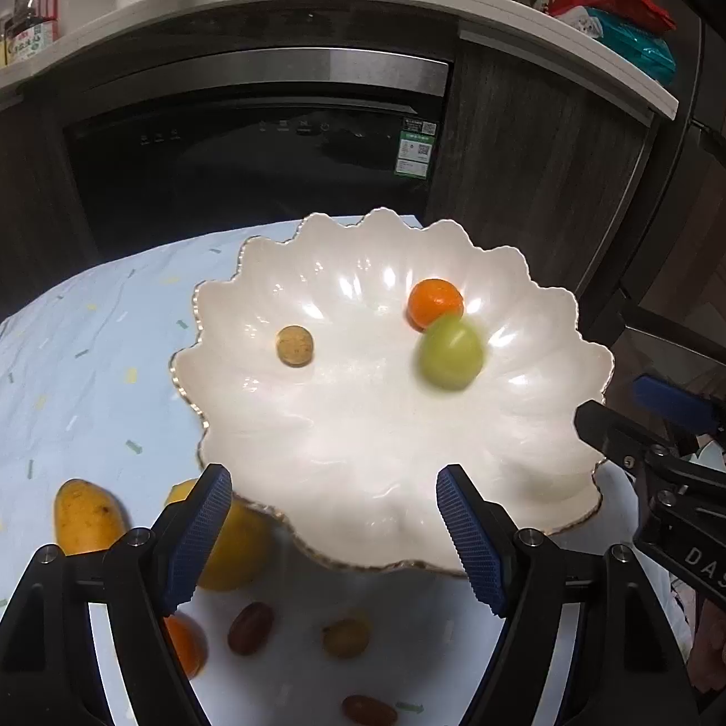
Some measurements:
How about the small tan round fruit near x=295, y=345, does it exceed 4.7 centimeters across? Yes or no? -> no
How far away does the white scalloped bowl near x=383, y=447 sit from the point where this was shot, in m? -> 0.210 meters
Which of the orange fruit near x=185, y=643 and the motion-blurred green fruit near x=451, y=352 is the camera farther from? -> the motion-blurred green fruit
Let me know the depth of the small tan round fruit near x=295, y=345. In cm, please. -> 23.0 centimeters
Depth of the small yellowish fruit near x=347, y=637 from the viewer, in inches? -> 5.3 inches
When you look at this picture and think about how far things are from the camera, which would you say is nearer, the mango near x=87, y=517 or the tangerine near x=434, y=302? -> the mango
